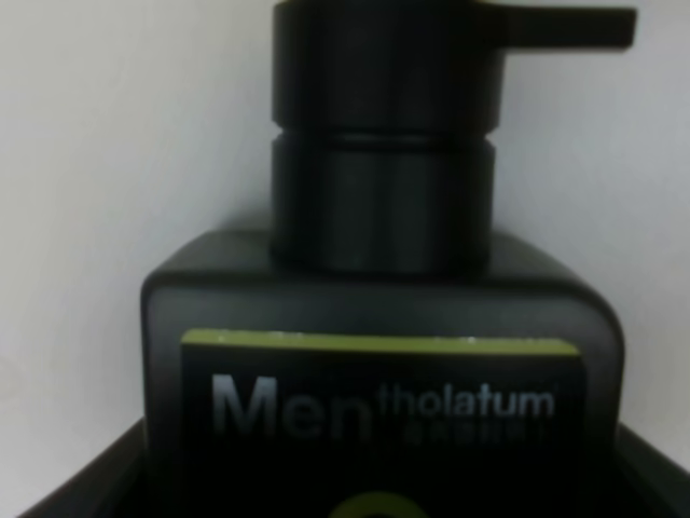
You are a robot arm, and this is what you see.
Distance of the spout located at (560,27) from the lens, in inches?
3.3 inches from the camera.
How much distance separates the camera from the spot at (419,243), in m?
Roughly 0.083 meters from the viewpoint.
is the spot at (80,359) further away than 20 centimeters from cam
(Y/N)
N
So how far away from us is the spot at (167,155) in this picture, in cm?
The depth is 11.2 centimeters.
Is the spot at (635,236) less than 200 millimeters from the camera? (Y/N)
Y
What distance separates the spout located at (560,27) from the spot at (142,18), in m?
Approximately 0.065 meters.
